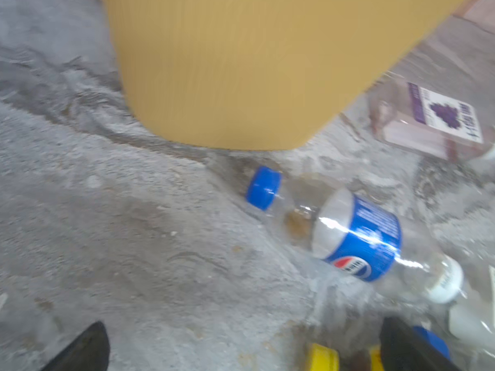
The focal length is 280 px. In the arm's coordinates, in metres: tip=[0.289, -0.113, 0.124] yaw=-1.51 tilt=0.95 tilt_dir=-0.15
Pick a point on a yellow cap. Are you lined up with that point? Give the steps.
Yellow cap: at (321, 369)
Spot straight below the gripper: (193, 330)
Gap right in the image ≈ 0.082 m
Gap up in the image ≈ -0.022 m
Image right, in the arm's axes = (cos(yaw), sin(yaw)) = (cos(-1.51), sin(-1.51)) = (0.061, -0.998)
Image up, in the arm's axes = (-sin(yaw), cos(yaw)) = (0.998, 0.061)
Move = gap right × image right + gap up × image up = 0.082 × (0.061, -0.998) + (-0.022) × (0.998, 0.061) = (-0.017, -0.083) m
New position = tip + move = (0.289, -0.113) + (-0.017, -0.083) = (0.272, -0.196) m
Length of the move = √((-0.017)² + (-0.083)²) = 0.085 m
Lined up (within 0.02 m)? 0.085 ≥ 0.02, so no
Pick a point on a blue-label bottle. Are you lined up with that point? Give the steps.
Blue-label bottle: at (356, 238)
Spot straight below the gripper: (193, 330)
Gap right in the image ≈ 0.102 m
Gap up in the image ≈ 0.054 m
Image right, in the arm's axes = (cos(yaw), sin(yaw)) = (cos(-1.51), sin(-1.51)) = (0.061, -0.998)
Image up, in the arm's axes = (-sin(yaw), cos(yaw)) = (0.998, 0.061)
Move = gap right × image right + gap up × image up = 0.102 × (0.061, -0.998) + 0.054 × (0.998, 0.061) = (0.060, -0.099) m
New position = tip + move = (0.289, -0.113) + (0.060, -0.099) = (0.349, -0.212) m
Length of the move = √(0.060² + (-0.099)²) = 0.116 m
Lined up (within 0.02 m)? 0.116 ≥ 0.02, so no
